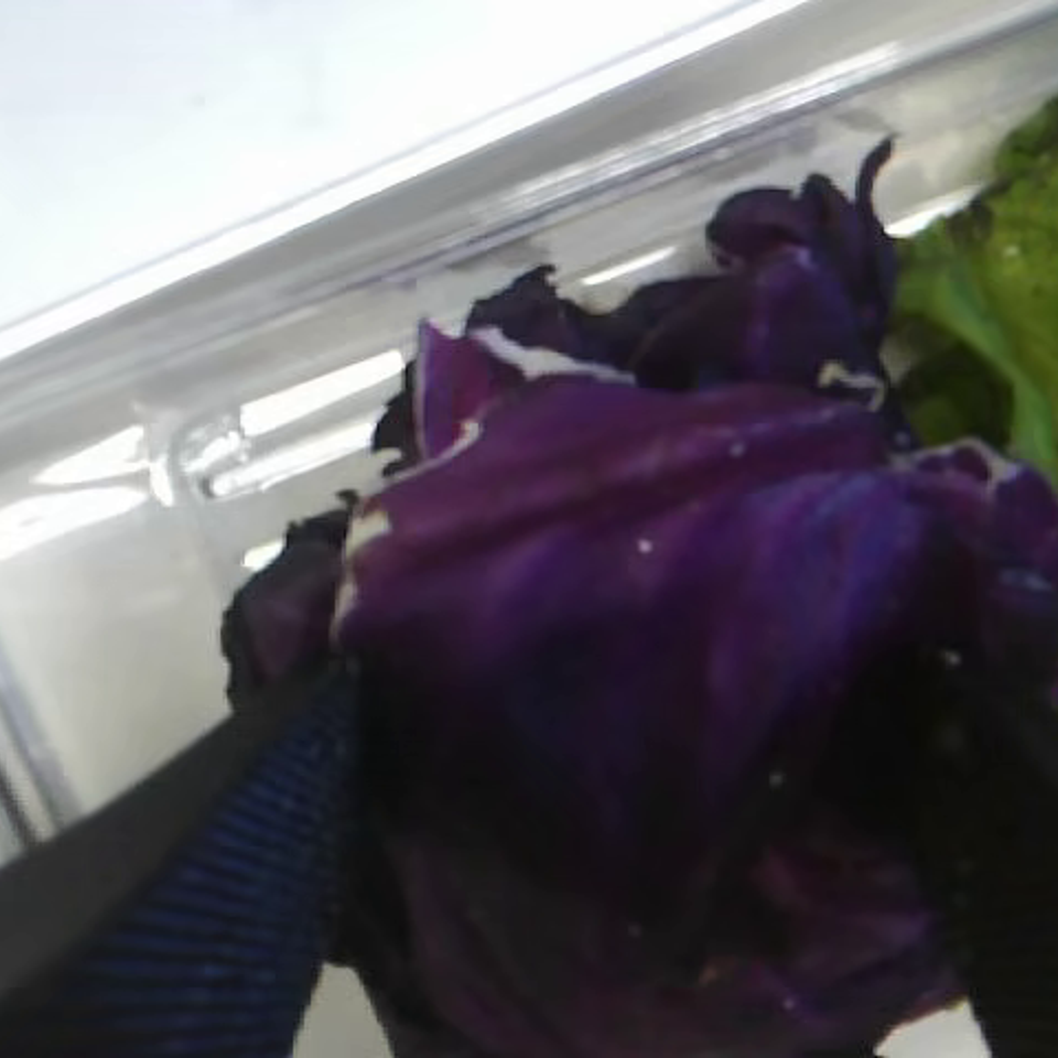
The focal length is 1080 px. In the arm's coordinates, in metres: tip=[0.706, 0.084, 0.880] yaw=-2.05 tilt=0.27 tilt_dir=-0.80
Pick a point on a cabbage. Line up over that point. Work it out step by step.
Cabbage: at (671, 662)
Going straight down, the gripper lands at: (640, 728)
Error right in the picture ≈ 0.002 m
Error up in the picture ≈ 0.012 m
Picture right, in the arm's axes = (cos(yaw), sin(yaw)) = (cos(-2.05), sin(-2.05)) = (-0.461, -0.887)
Picture up, in the arm's axes = (-sin(yaw), cos(yaw)) = (0.887, -0.461)
Move = error right × picture right + error up × picture up = 0.002 × (-0.461, -0.887) + 0.012 × (0.887, -0.461) = (0.010, -0.007) m
Goal = tip + move = (0.706, 0.084) + (0.010, -0.007) = (0.716, 0.077) m
Length of the move = √(0.010² + (-0.007)²) = 0.012 m
Lined up before moving (within 0.02 m)? 0.012 < 0.02, so yes
